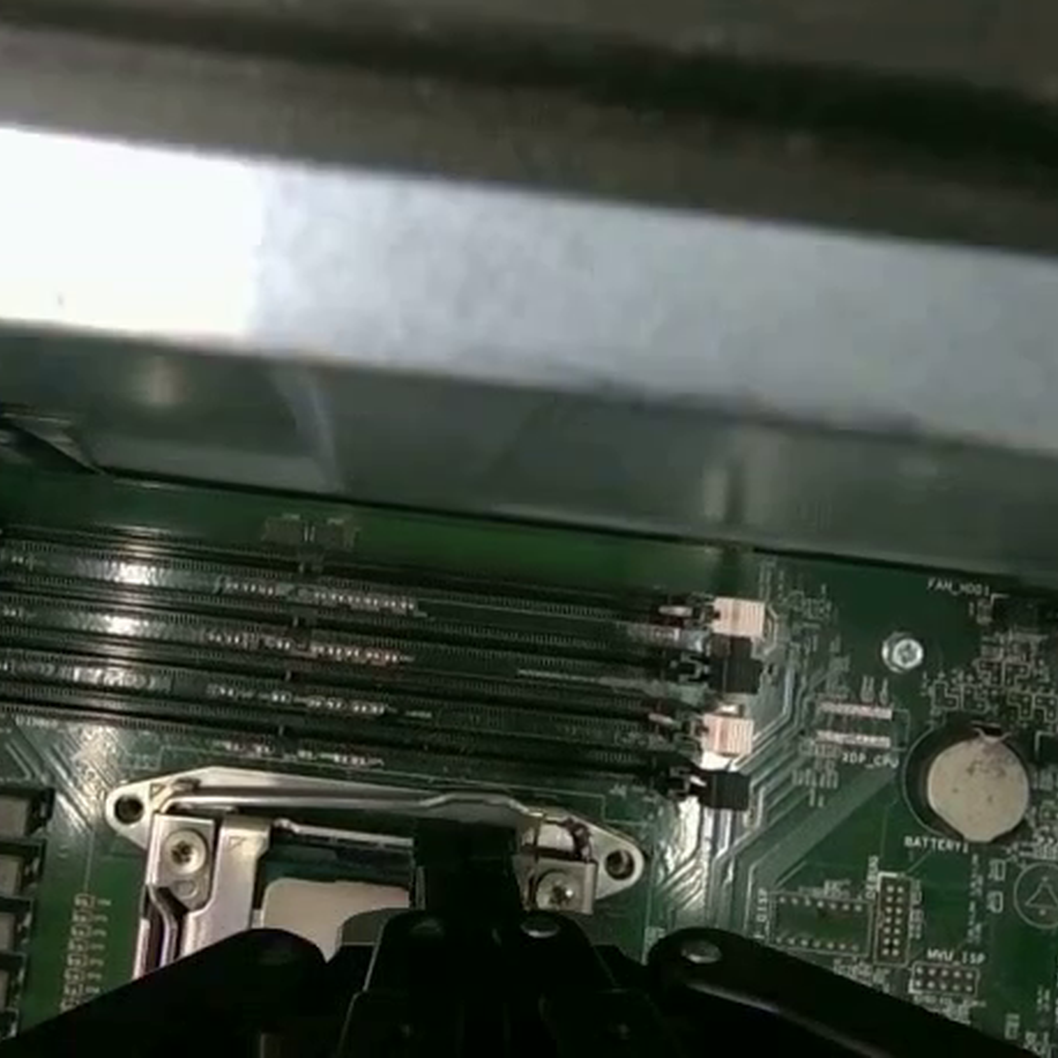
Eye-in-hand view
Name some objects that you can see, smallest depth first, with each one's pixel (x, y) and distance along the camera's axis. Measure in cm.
- silver screw: [541, 927]; 11.6 cm
- silver screw: [185, 851]; 16.9 cm
- silver screw: [553, 890]; 17.0 cm
- silver screw: [902, 654]; 17.9 cm

